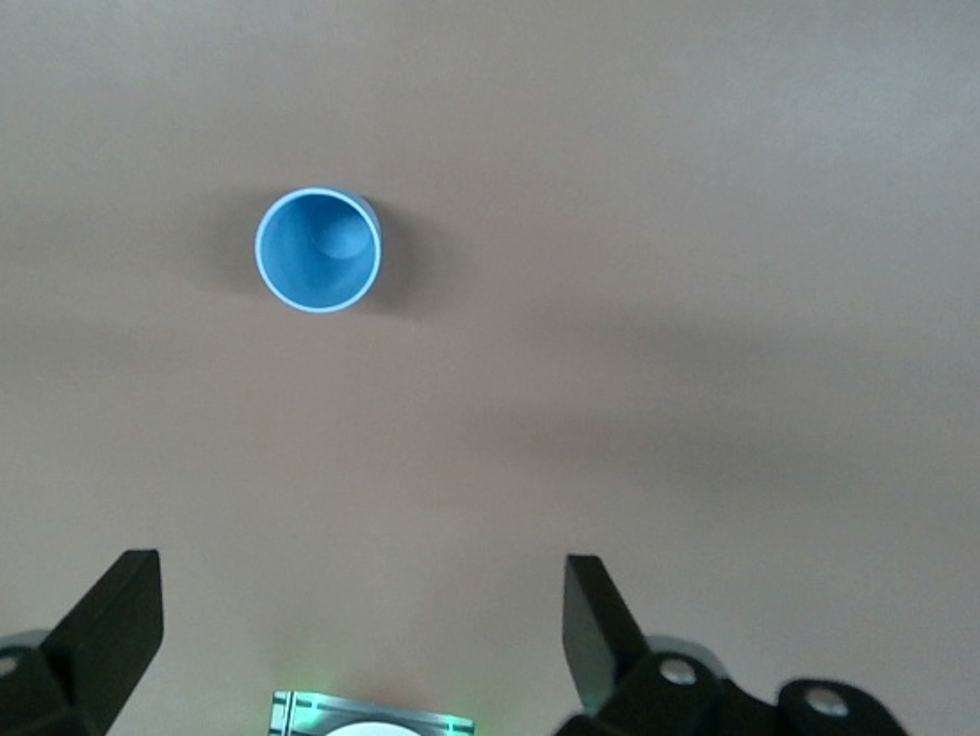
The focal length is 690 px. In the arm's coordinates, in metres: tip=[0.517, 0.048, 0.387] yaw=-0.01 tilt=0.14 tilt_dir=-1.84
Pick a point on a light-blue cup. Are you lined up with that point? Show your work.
Light-blue cup: at (321, 236)
Where the gripper would land: (413, 269)
Error right in the image ≈ -0.070 m
Error up in the image ≈ 0.028 m
Image right, in the arm's axes = (cos(yaw), sin(yaw)) = (cos(-0.01), sin(-0.01)) = (1.000, -0.010)
Image up, in the arm's axes = (-sin(yaw), cos(yaw)) = (0.010, 1.000)
Move = error right × image right + error up × image up = -0.070 × (1.000, -0.010) + 0.028 × (0.010, 1.000) = (-0.070, 0.029) m
Target = tip + move = (0.517, 0.048) + (-0.070, 0.029) = (0.447, 0.077) m
Distance to move = √((-0.070)² + 0.029²) = 0.076 m
Lined up (within 0.02 m)? 0.076 ≥ 0.02, so no
